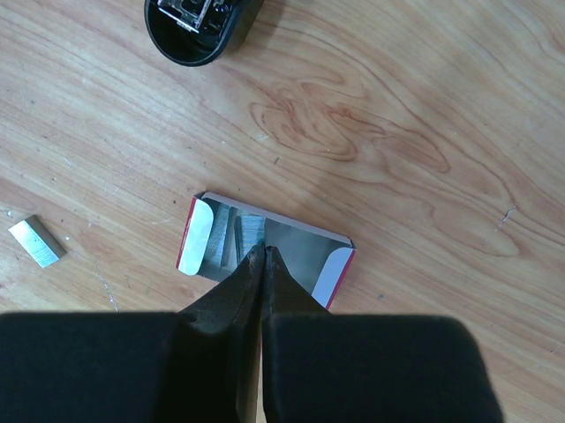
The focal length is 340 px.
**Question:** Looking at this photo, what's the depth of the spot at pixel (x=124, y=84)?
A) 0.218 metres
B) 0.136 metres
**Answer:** B

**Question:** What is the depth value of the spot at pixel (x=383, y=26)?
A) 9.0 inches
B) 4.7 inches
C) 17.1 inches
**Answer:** B

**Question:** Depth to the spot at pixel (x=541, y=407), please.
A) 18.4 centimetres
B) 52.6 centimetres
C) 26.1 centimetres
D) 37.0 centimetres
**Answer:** A

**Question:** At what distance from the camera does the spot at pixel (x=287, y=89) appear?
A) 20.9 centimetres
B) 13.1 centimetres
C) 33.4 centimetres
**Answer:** B

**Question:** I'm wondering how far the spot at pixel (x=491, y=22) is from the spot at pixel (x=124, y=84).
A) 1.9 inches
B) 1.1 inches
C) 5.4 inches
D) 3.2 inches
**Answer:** C

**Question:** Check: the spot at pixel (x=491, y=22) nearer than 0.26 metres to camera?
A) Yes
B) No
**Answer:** A

